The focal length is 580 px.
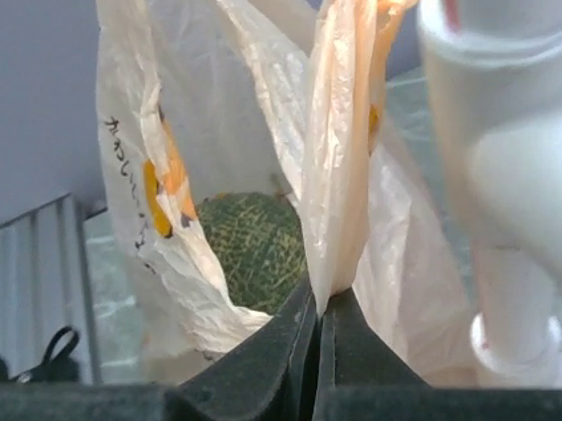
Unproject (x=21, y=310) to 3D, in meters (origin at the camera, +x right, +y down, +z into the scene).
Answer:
(-0.235, 0.092, 0.555)

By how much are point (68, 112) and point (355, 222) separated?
19.78 inches

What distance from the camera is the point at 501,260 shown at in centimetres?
15.8

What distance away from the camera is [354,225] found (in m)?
0.125

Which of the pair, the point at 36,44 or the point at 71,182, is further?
the point at 71,182

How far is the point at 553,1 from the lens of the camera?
9.4 centimetres

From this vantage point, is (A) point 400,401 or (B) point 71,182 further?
(B) point 71,182

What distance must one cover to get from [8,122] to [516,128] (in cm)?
54.3

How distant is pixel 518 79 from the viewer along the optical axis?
4.00 inches

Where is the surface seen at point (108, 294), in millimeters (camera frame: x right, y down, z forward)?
(-153, 75, 535)

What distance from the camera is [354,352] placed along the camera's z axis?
0.300ft

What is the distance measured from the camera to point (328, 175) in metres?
0.125

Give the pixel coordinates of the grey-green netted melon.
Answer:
(254, 250)

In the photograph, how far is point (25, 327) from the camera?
53.9 cm

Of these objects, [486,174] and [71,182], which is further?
[71,182]

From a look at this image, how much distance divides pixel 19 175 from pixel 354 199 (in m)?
0.551

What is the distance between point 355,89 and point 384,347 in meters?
0.059

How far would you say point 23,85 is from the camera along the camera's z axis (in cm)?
54.0
